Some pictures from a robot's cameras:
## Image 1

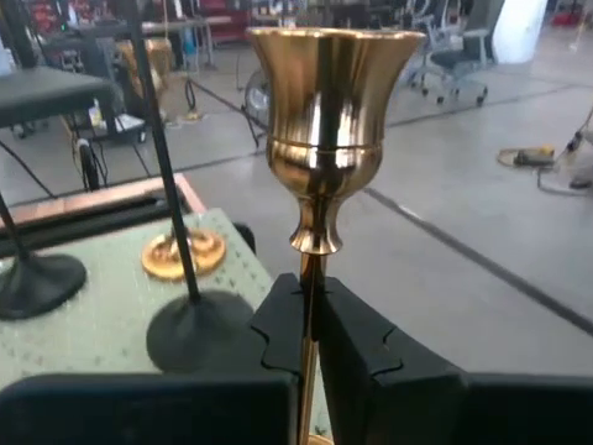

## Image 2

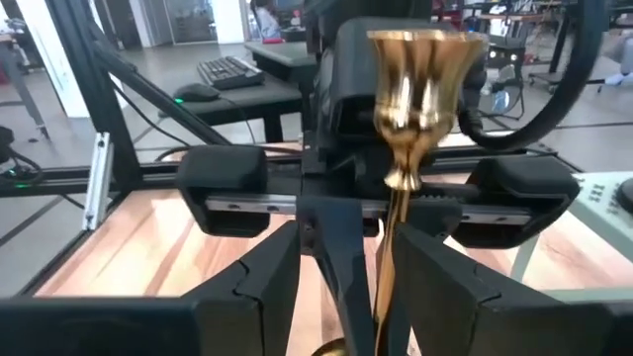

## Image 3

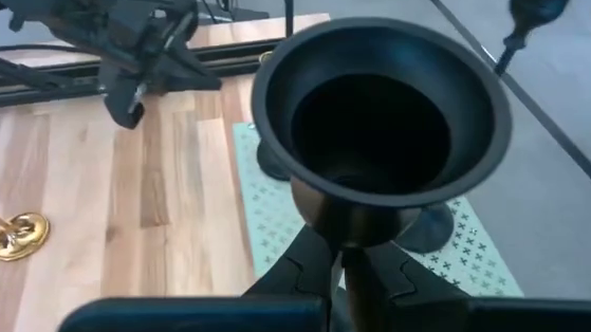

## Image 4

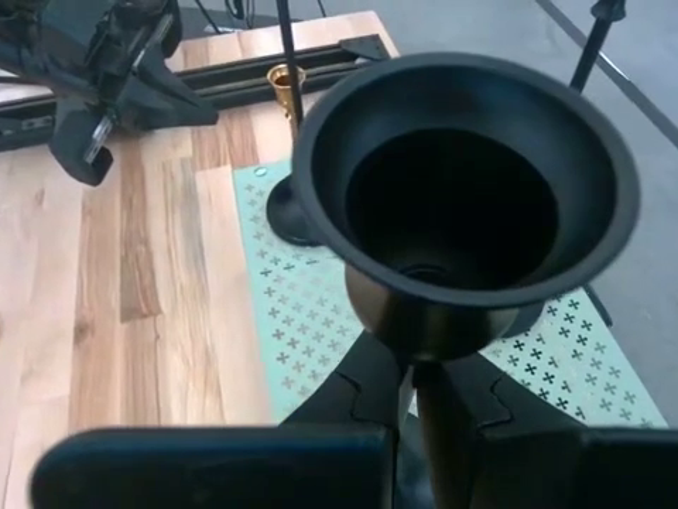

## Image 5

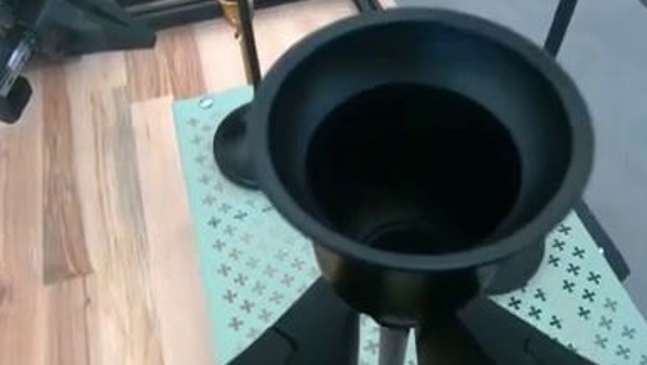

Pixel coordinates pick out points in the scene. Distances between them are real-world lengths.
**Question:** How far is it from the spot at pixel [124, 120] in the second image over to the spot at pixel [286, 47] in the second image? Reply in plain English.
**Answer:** The spot at pixel [124, 120] in the second image and the spot at pixel [286, 47] in the second image are 0.64 meters apart.

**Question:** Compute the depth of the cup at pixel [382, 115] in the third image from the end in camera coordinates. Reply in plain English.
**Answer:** The cup at pixel [382, 115] in the third image from the end has a depth from the camera of 0.09 meters.

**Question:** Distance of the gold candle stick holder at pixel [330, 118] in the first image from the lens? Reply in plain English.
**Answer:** From where the picture was taken, the gold candle stick holder at pixel [330, 118] in the first image is about 0.08 meters away.

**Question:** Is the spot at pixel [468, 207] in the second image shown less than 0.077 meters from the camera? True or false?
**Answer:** False

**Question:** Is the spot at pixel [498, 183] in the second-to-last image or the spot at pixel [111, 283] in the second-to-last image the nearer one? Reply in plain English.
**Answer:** Between the spot at pixel [498, 183] in the second-to-last image and the spot at pixel [111, 283] in the second-to-last image, the one more in the foreground is the spot at pixel [498, 183] in the second-to-last image.

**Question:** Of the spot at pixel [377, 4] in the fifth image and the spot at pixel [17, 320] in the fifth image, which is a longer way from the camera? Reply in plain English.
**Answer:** Of the two, the spot at pixel [377, 4] in the fifth image and the spot at pixel [17, 320] in the fifth image, the farther is the spot at pixel [377, 4] in the fifth image.

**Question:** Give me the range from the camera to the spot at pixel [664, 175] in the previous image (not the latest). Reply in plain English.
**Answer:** The distance between the lens and the spot at pixel [664, 175] in the previous image (not the latest) is 1.59 meters.

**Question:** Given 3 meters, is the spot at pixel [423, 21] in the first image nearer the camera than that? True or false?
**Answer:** False

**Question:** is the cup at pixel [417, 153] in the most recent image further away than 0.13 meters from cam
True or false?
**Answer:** False

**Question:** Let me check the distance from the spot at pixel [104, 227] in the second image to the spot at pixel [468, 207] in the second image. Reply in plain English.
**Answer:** The estimated distance from the spot at pixel [468, 207] in the second image to the spot at pixel [104, 227] in the second image is 0.49 meters.

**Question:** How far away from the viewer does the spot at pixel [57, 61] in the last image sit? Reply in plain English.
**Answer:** The spot at pixel [57, 61] in the last image appears at a camera distance of 0.60 meters.

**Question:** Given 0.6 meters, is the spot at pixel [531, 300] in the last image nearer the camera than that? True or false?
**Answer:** True

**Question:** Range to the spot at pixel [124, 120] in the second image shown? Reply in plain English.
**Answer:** From the lens, the spot at pixel [124, 120] in the second image shown is about 0.52 meters away.

